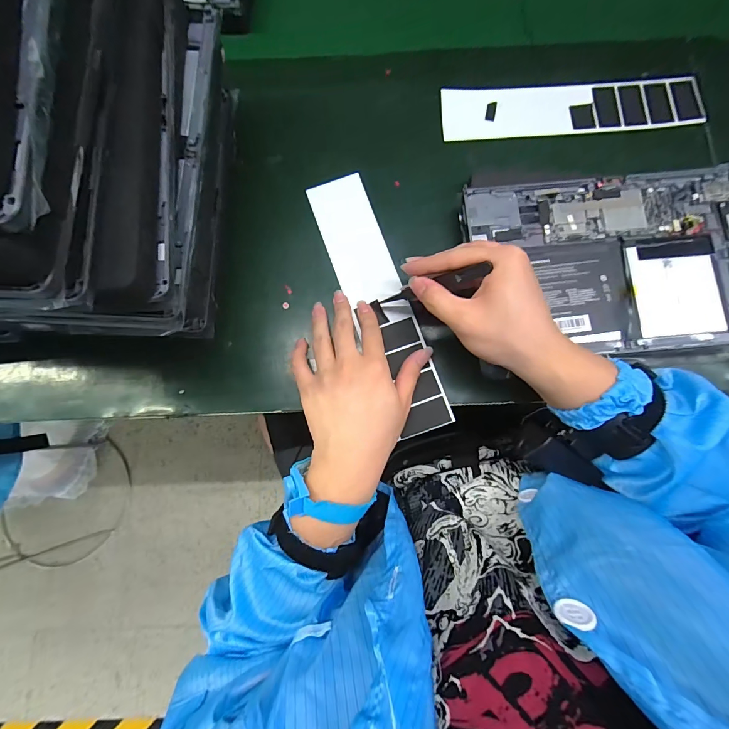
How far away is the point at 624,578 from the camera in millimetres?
191

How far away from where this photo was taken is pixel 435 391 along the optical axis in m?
0.33

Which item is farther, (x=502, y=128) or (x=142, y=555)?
(x=142, y=555)

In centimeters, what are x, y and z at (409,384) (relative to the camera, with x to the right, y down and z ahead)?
(3.9, 1.7, 31.3)

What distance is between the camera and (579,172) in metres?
0.36

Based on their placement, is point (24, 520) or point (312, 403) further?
point (24, 520)

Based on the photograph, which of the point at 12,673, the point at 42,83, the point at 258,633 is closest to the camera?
the point at 42,83

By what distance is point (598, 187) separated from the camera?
32.9 cm

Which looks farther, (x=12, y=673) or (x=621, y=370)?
(x=12, y=673)

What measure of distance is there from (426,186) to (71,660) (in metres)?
1.39

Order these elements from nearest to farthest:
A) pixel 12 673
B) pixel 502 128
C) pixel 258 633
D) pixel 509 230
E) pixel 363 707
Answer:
pixel 363 707 → pixel 258 633 → pixel 509 230 → pixel 502 128 → pixel 12 673

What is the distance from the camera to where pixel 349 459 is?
0.27 meters

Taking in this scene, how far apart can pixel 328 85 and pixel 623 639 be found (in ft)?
1.67

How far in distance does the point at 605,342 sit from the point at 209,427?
1008 mm

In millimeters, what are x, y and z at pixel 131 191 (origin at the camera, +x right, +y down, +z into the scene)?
(-131, -98, 200)

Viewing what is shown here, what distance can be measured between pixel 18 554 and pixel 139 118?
1283mm

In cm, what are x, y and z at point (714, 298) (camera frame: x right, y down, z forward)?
(31.6, -6.0, 32.1)

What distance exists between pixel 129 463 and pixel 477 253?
1163 mm

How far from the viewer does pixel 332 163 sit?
371 mm

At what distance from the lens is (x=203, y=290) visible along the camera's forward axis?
268 mm

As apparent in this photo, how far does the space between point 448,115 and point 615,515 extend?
396 millimetres

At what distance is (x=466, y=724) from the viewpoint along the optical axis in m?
0.16

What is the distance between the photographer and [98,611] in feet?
3.09
